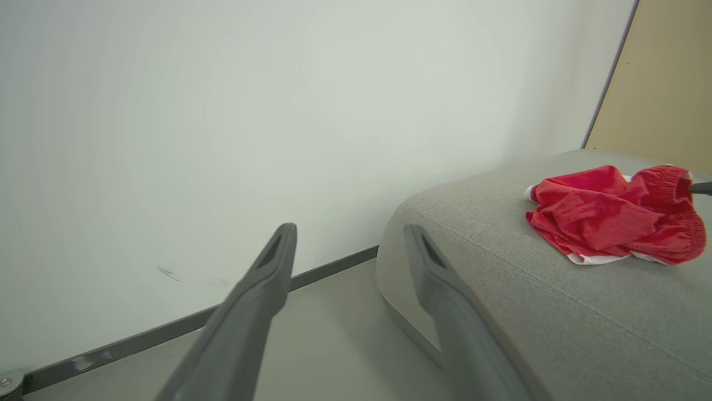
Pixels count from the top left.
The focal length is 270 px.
Operator: Depth to pixel [614, 210], please. (Unit: m) Just the number.
Robot: 0.335
Operator: Estimate the true distance between pixel [597, 141] and pixel [263, 77]. (Unit: m) Just the number.
Robot: 1.731
Operator: which of pixel [597, 141] and pixel [335, 306] does the camera see from farther away
Robot: pixel [597, 141]
